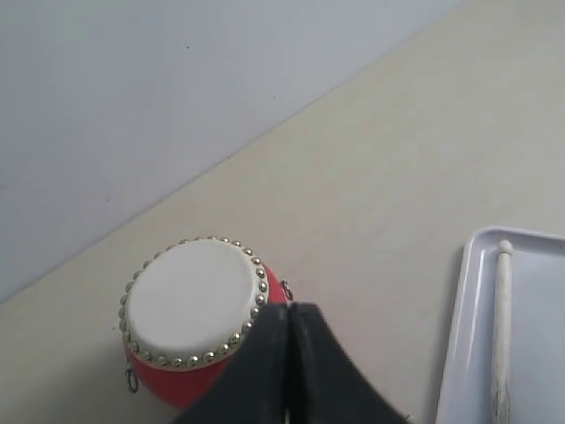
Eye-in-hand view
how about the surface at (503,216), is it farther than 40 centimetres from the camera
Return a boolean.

true

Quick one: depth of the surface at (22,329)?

57.0 centimetres

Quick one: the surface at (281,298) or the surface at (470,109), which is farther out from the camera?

the surface at (470,109)

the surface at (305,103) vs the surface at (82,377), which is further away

the surface at (305,103)

